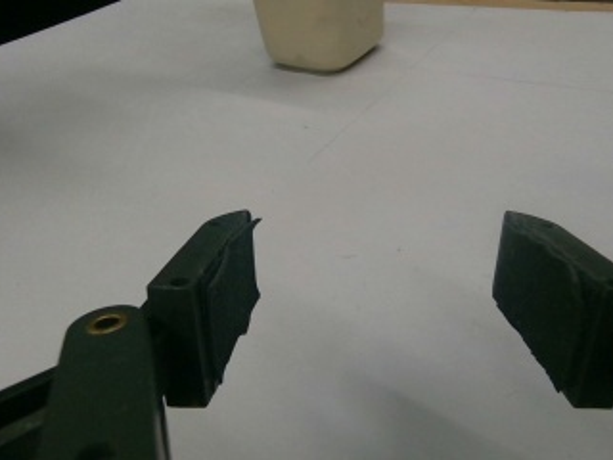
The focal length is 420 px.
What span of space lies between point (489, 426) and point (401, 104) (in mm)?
203

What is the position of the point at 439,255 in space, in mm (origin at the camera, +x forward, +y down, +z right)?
(166, 11, 54)

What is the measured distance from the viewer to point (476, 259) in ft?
0.527

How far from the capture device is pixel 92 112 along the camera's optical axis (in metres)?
0.336

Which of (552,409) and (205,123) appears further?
(205,123)

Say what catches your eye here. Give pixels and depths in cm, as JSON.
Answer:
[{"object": "cup", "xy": [318, 33], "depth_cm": 29.2}]

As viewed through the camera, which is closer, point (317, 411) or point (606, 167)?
point (317, 411)

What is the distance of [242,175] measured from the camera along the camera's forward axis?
23.6cm

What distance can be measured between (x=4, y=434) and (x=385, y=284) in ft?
0.398

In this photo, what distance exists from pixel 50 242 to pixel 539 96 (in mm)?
287

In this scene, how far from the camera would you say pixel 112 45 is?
46.2 cm

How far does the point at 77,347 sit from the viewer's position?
0.066 meters

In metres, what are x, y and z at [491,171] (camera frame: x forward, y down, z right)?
(0.199, -0.029, 0.092)

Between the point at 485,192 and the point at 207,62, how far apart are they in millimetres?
288

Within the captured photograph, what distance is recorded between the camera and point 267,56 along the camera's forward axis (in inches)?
14.34

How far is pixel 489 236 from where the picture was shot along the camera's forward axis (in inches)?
6.62

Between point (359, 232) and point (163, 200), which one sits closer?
point (359, 232)

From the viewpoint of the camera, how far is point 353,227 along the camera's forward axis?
0.188m
